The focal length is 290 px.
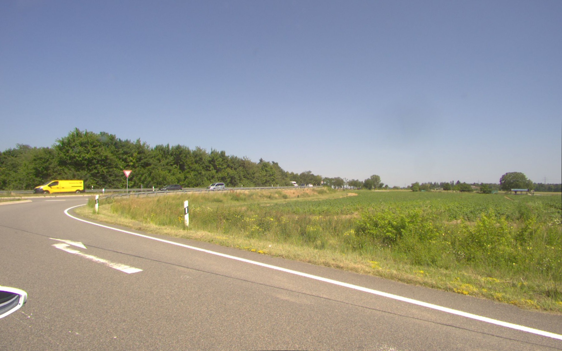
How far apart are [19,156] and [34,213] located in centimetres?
6116

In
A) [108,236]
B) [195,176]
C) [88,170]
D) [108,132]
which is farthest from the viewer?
[195,176]

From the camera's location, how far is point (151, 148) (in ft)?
194

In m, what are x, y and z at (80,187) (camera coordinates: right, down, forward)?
(-27.62, 0.94, 39.56)

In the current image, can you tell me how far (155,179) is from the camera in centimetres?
5622

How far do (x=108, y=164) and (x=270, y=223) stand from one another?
48257mm

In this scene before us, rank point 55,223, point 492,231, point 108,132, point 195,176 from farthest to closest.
point 195,176 → point 108,132 → point 55,223 → point 492,231

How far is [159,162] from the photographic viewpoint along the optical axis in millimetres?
59731

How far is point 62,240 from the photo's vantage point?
7.64m

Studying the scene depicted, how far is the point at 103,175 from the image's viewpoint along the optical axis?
48872 mm

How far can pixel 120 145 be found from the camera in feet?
181

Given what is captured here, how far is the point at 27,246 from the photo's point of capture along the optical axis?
6.99 meters

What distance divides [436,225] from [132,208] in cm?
1517

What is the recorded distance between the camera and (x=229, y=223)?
1203 centimetres

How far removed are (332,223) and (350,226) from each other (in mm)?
677

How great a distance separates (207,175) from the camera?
68803mm

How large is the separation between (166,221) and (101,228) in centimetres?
280

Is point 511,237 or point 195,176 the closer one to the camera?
point 511,237

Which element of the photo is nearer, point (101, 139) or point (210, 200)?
point (210, 200)

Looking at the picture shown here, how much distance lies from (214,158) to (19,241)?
6562cm

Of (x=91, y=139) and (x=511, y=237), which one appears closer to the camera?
(x=511, y=237)

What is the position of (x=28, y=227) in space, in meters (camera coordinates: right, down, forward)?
(-8.92, 1.58, 10.15)

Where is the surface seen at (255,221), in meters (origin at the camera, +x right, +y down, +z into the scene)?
(-1.15, 1.71, 12.51)
